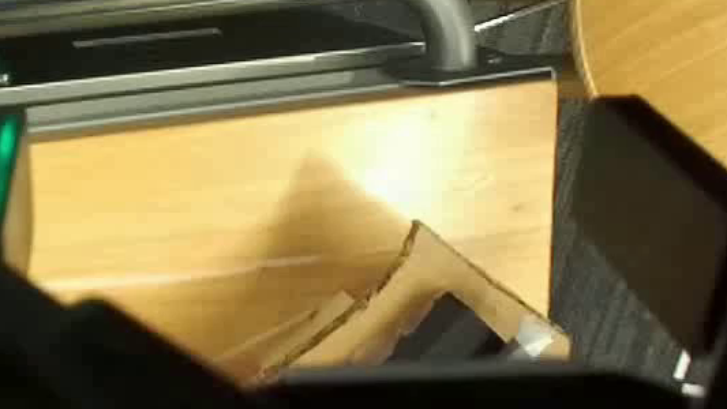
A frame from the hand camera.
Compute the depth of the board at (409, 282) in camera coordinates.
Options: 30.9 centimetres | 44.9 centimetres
44.9 centimetres
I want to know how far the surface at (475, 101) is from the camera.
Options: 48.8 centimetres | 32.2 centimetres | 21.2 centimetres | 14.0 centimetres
48.8 centimetres
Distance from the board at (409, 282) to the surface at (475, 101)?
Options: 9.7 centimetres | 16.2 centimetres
9.7 centimetres
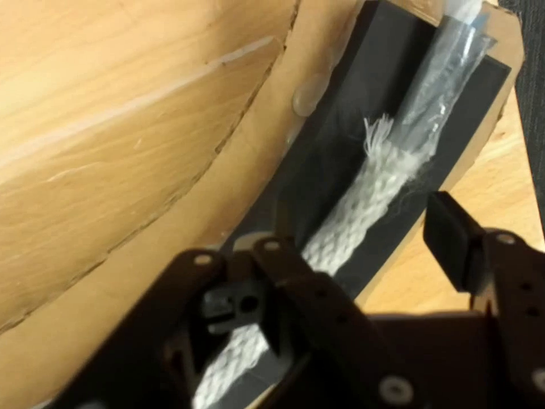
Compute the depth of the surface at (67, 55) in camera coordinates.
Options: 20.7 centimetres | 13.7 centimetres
20.7 centimetres
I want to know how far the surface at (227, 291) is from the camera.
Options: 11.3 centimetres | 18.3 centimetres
11.3 centimetres
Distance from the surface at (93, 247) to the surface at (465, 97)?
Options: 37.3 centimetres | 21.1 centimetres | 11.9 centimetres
21.1 centimetres
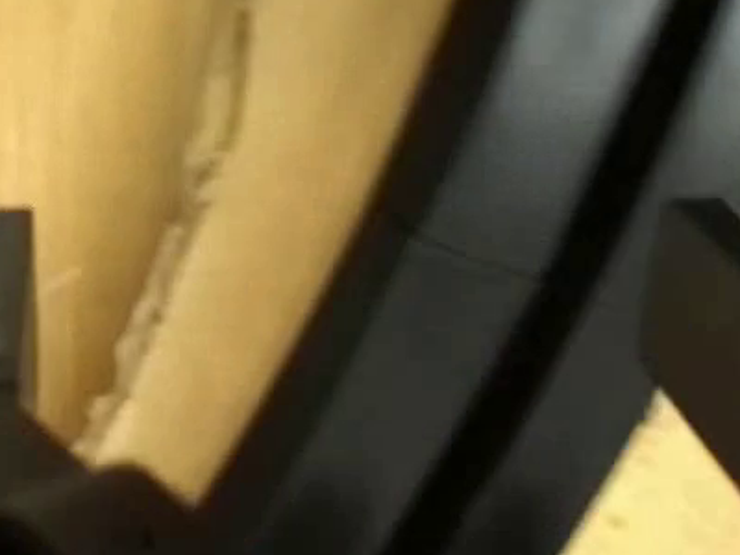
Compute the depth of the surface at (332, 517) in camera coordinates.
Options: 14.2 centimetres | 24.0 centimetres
24.0 centimetres
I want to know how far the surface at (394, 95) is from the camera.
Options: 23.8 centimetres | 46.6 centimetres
23.8 centimetres
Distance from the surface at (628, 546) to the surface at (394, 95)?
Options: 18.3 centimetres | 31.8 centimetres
18.3 centimetres
